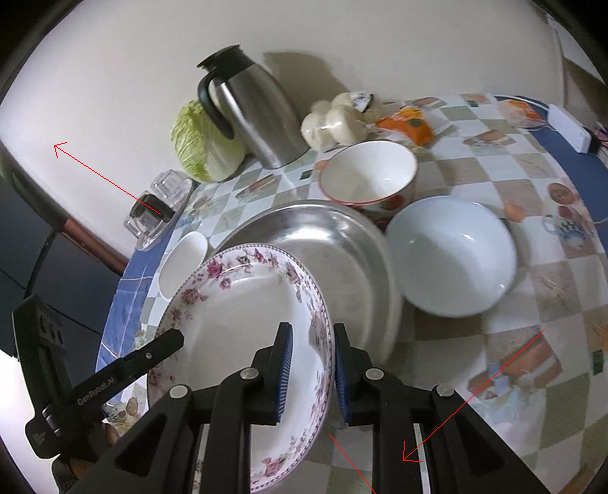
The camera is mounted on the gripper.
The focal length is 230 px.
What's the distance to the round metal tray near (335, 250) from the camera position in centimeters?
23.7 cm

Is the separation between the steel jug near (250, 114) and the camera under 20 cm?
No

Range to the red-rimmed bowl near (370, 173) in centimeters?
28.4 cm

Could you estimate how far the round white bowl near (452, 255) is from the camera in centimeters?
19.2 cm

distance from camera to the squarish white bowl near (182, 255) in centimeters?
34.8 cm

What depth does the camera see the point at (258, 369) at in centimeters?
7.8 cm

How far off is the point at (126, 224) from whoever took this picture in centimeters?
56.4 cm

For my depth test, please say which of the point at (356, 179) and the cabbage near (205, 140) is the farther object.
The cabbage near (205, 140)

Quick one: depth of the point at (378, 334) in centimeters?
15.4 cm

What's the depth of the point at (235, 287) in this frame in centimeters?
19.0 cm

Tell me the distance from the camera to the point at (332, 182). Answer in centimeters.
26.9 cm

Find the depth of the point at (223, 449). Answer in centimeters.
4.3 cm

